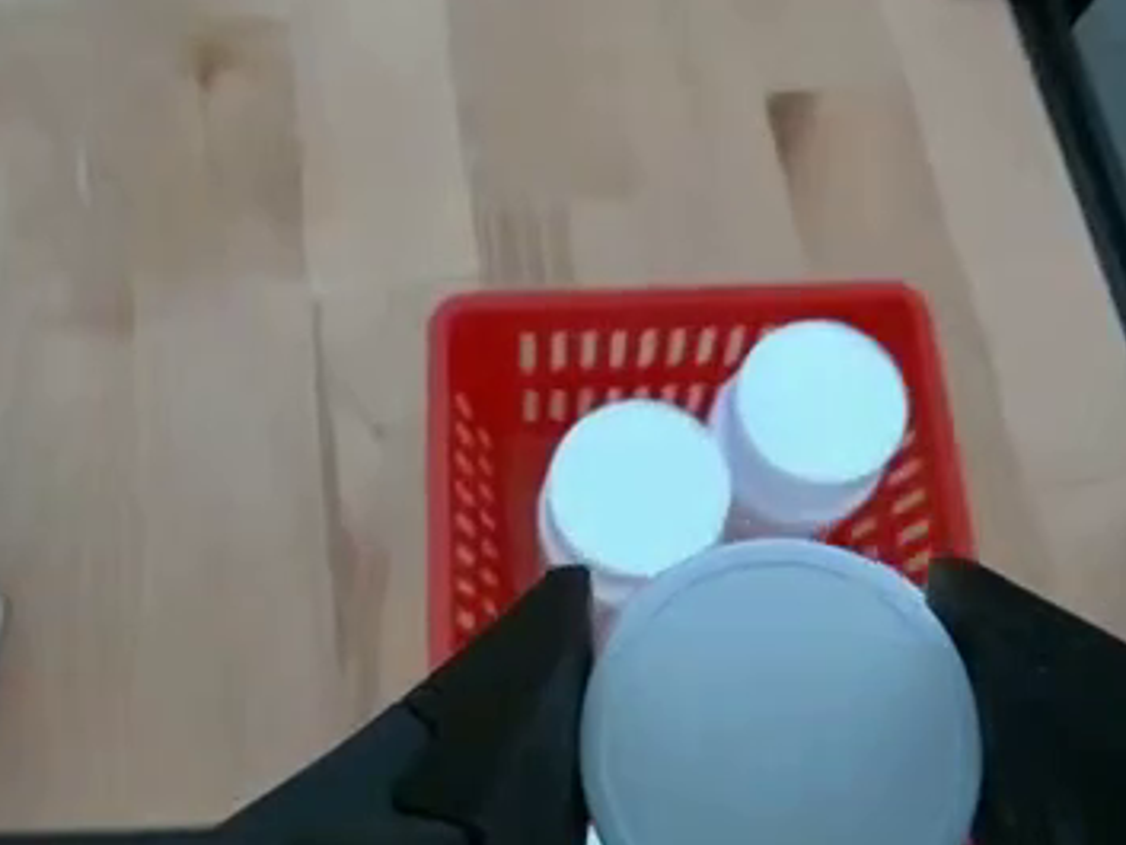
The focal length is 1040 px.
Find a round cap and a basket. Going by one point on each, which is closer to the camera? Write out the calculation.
Round cap: at (779, 703), depth: about 8.7 cm
Basket: at (537, 355), depth: about 24.0 cm
Comparison: 8.7 < 24.0
Closer: round cap
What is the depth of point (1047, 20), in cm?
35.2
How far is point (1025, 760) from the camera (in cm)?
8.0
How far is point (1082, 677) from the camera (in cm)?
7.6
